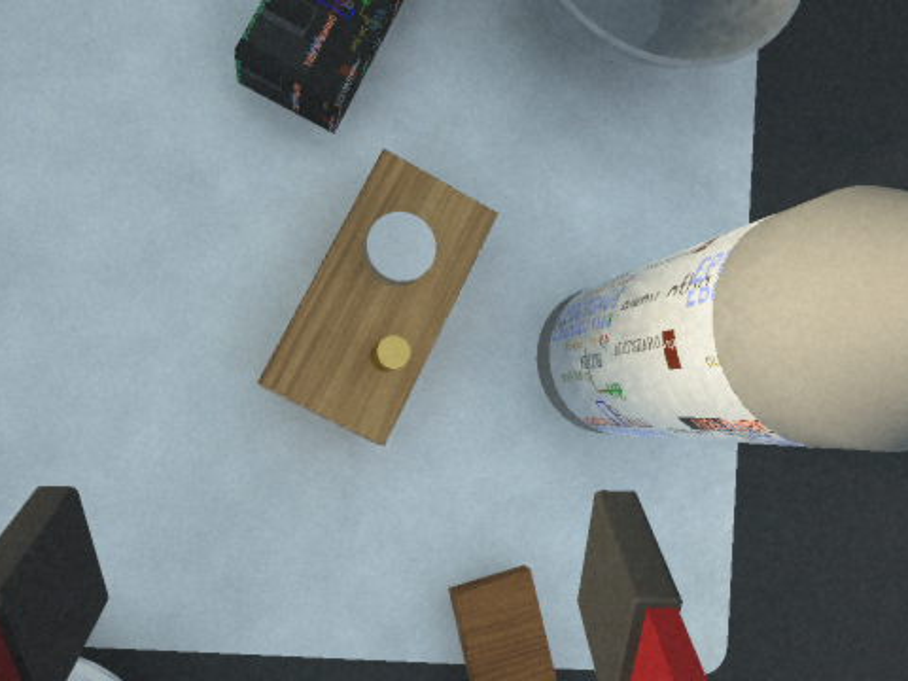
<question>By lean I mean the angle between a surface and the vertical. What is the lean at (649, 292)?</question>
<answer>0°</answer>
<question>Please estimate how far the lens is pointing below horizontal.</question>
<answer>74°</answer>
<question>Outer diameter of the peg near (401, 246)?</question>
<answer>1.1 inches</answer>
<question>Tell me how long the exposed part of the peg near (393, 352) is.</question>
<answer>0.7 inches</answer>
